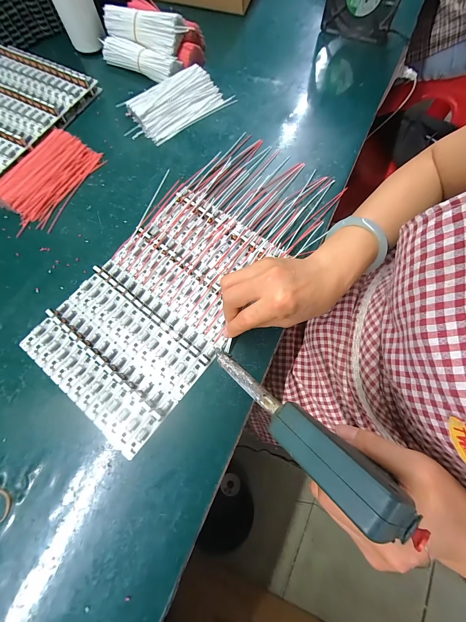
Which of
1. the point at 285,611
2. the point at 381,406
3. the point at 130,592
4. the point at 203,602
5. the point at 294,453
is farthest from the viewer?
the point at 285,611

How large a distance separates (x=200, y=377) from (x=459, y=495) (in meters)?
0.23

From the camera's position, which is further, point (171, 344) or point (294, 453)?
point (171, 344)

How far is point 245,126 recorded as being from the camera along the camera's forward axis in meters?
0.40

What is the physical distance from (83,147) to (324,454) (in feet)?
1.64

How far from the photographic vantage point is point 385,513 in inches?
4.96

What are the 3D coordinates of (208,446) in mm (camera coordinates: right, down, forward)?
(-25, 143, 259)

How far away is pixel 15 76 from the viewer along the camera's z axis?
0.41 m

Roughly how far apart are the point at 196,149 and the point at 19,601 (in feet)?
1.84

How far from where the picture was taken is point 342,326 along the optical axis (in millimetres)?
325

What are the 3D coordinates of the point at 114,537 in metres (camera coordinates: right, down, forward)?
(-0.114, 0.218, 0.236)

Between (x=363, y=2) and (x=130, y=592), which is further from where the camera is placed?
(x=363, y=2)

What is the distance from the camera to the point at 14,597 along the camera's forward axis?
0.734 ft

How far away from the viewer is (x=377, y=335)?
11.32 inches

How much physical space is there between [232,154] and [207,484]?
1.442 feet

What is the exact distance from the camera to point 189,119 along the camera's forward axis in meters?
0.41

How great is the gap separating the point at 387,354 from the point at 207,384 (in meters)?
0.19

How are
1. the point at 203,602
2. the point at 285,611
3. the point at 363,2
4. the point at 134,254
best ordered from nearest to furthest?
the point at 134,254 → the point at 363,2 → the point at 203,602 → the point at 285,611

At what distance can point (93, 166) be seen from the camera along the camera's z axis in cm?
38.0

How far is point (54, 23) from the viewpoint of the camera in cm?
45.1

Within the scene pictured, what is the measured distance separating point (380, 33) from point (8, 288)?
73.9cm

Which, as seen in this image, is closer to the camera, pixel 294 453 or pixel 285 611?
pixel 294 453

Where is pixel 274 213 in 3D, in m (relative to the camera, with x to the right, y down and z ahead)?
(0.058, -0.137, 0.347)
